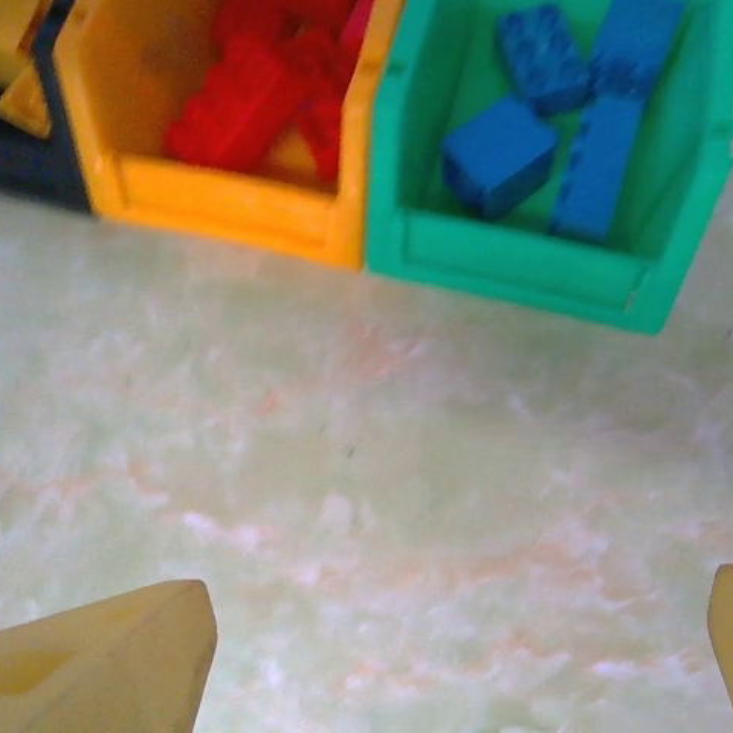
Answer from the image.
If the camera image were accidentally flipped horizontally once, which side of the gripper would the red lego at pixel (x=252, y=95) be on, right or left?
right
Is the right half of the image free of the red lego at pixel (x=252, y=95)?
yes
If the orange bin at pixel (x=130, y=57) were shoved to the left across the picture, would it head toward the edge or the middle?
the edge
